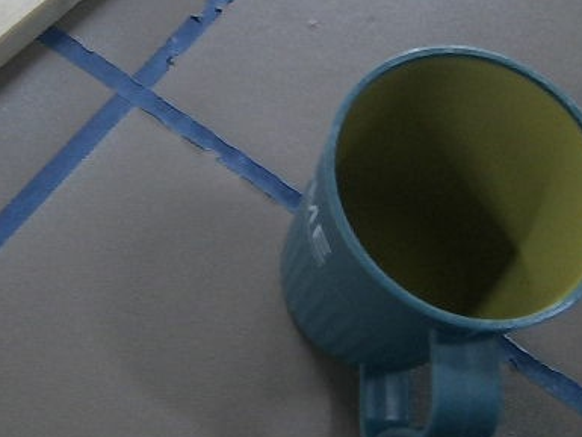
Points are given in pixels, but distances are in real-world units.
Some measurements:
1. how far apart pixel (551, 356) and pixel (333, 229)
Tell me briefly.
Estimated: 0.139 m.
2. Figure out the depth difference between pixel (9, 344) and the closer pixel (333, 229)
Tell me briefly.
Pixel (9, 344) sits 0.062 m further back.
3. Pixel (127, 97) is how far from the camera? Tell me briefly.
Roughly 0.290 m.
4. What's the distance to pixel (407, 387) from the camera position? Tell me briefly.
0.248 m.
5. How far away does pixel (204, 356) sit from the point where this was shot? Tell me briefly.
Its depth is about 0.257 m.
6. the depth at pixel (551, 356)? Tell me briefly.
Estimated at 0.280 m.
